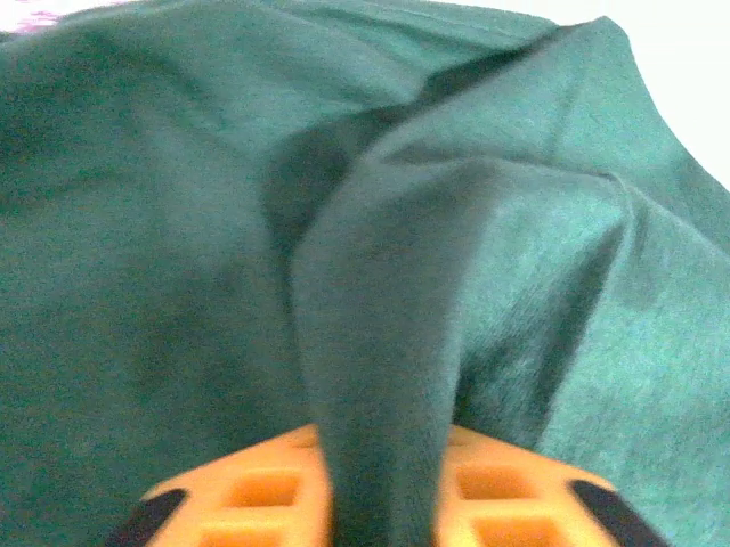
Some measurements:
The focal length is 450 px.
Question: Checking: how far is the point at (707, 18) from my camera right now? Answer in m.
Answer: 0.15 m

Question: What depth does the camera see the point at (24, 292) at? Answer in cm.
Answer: 10 cm

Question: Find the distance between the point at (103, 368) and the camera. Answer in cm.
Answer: 10 cm

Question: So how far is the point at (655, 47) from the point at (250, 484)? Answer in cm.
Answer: 18 cm

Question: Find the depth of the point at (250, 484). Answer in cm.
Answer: 7 cm

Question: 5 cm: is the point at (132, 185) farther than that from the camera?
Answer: Yes

